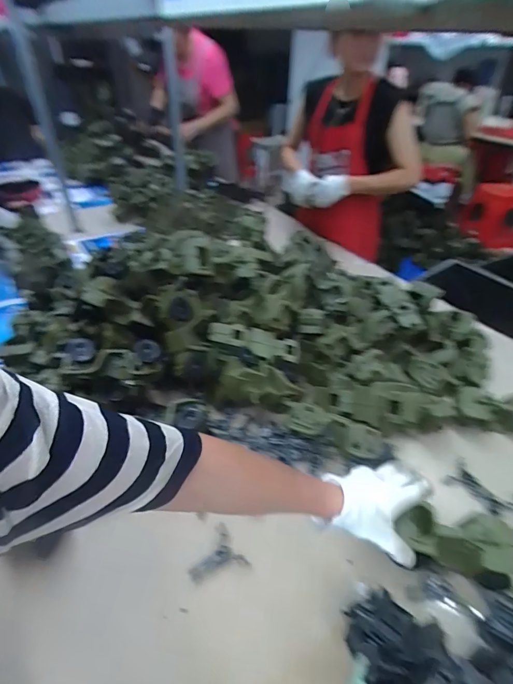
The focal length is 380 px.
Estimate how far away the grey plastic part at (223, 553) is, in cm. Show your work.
Opposite edges: (194, 583), (240, 553)
True size ≈ 8.0 cm
Size in pixels = √((240 − 194)² + (583 − 553)²) = 55 px
Distance from the camera = focal length × true size ÷ size in pixels = 380 × 8.0 ÷ 55 = 55.3 cm
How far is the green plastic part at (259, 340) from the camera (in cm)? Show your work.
Opposite edges: (209, 326), (299, 357)
True size ≈ 19.2 cm
Size in pixels = √((299 − 209)² + (357 − 326)²) = 95 px
Distance from the camera = focal length × true size ÷ size in pixels = 380 × 19.2 ÷ 95 = 76.8 cm
